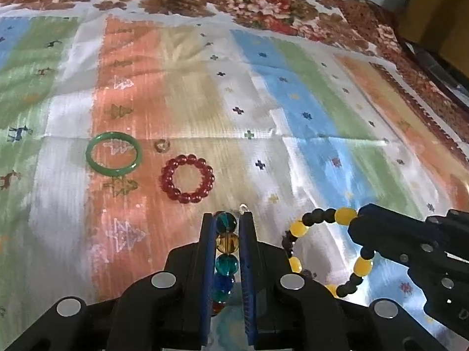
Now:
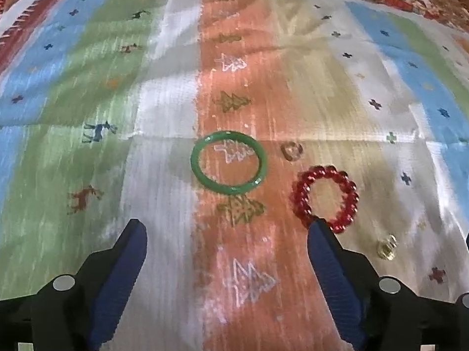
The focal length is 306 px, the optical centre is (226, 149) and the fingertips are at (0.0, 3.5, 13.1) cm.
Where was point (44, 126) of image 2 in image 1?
out of view
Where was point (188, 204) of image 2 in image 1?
[83, 183]
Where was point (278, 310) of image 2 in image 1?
[148, 255]
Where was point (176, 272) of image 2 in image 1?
[73, 229]
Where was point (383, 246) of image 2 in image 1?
[236, 213]
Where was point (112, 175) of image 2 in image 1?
[28, 163]
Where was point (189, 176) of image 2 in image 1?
[84, 164]
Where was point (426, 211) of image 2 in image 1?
[278, 188]
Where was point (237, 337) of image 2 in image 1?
[117, 273]
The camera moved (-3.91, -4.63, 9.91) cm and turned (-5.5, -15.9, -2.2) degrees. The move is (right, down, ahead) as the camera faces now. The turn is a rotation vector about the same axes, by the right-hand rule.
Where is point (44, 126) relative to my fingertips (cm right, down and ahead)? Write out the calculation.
Match in image 1: out of view, so can't triangulate
Depth by eye ≈ 29.1 cm
Right of the camera ≈ -19.9 cm
Down from the camera ≈ -2.6 cm
Offset = (right, down, depth) - fingertips = (-19.9, -2.6, 29.1) - (0.0, 3.5, 13.1) = (-19.9, -6.1, 16.0) cm
Is that point where the fingertips would close? no
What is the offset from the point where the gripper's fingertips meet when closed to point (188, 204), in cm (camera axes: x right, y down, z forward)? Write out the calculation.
Match in image 1: (83, 183)
Lens distortion: noticeable, but triangulation still works here
With the camera's turn undone = (83, 183) rotated by (5.5, 15.9, 2.2) degrees = (177, 148)
Disparity in y = 148 - 204 = -56 px
Pixels from centre = 148 - 149 = -1 px
Depth = (focal length * move down - pixels from centre * move ahead) / disparity = (306 * (-4.63) - (-1) * 9.91) / (-56) = (-1416.78 - (-9.91)) / (-56) = -1406.87 / (-56) = 25.1 cm
Right of the camera = (x - centre x) * depth / focal length = (188 - 226) * 25.1 / 306 = -3.1 cm
Down from the camera = (y - centre y) * depth / focal length = (204 - 149) * 25.1 / 306 = 4.5 cm
Offset = (right, down, depth) - fingertips = (-3.1, 4.5, 25.1) - (0.0, 3.5, 13.1) = (-3.1, 1.0, 12.0) cm
Is that point where the fingertips would close? no
